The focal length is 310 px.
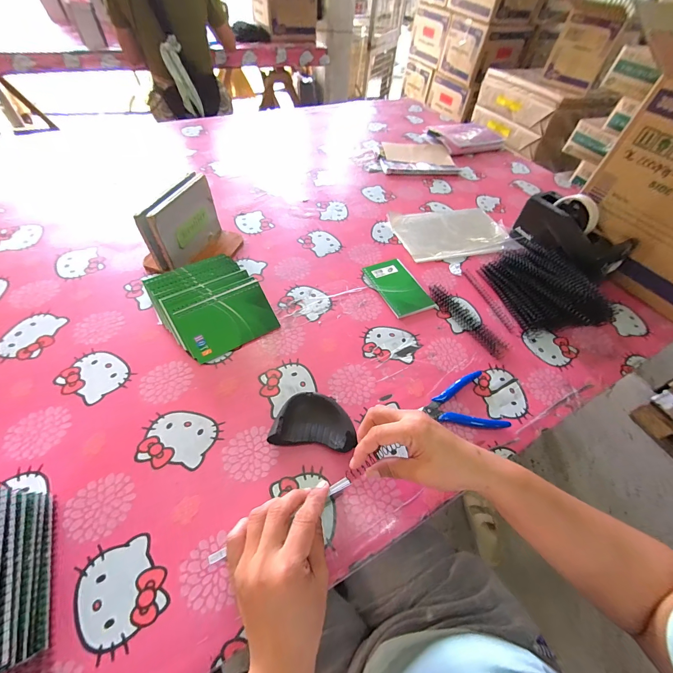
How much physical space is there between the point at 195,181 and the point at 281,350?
0.331 m

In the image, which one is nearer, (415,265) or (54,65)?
(415,265)

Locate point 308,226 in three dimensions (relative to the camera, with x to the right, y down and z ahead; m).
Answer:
(-0.061, -0.237, 0.665)

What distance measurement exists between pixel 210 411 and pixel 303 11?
2.200m

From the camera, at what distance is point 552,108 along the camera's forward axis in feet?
5.369

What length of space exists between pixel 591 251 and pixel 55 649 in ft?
2.874

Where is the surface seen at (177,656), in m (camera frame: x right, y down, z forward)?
(-0.140, 0.281, 0.271)

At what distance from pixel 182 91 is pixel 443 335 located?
5.042 ft

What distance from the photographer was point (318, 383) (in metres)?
0.443

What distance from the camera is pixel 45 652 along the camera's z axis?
0.264m

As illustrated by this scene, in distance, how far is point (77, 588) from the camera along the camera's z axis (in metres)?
0.292

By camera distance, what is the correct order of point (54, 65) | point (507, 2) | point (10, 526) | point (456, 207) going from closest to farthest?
point (10, 526)
point (456, 207)
point (54, 65)
point (507, 2)

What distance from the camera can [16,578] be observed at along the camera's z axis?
0.261 m

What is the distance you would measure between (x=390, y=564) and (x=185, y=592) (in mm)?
259

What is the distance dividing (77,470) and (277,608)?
0.951 feet

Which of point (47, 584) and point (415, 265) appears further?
point (415, 265)

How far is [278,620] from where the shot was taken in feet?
0.706

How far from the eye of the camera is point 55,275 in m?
0.527

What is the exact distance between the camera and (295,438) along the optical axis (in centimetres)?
38.4

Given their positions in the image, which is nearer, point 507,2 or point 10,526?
point 10,526

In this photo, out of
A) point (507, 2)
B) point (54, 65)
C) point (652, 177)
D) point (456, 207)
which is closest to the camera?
point (652, 177)

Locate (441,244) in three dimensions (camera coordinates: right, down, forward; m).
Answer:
(0.226, -0.197, 0.663)

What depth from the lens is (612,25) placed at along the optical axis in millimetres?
1416
